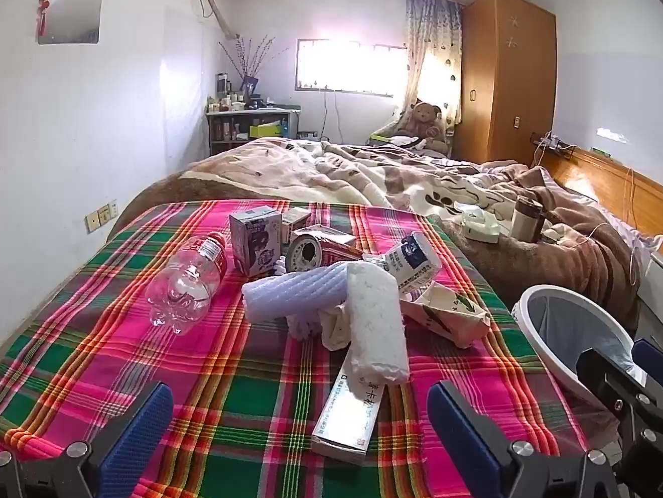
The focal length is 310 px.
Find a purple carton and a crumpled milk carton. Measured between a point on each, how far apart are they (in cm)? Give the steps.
Purple carton: pixel (254, 239), depth ≈ 34.0 cm
Crumpled milk carton: pixel (451, 315), depth ≈ 25.5 cm
Offset in the image plane ≈ 20.4 cm
Depth offset = 34.0 - 25.5 = 8.5 cm
Straight-line distance = √(offset in the image plane² + depth offset²) = √(20.4² + 8.5²) = 22.1 cm
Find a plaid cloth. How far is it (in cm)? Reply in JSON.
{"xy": [70, 343], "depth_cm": 24.8}
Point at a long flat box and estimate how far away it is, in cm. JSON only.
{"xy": [348, 411], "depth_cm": 19.0}
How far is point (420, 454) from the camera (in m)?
0.18
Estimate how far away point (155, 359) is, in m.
0.25
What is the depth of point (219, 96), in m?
2.21
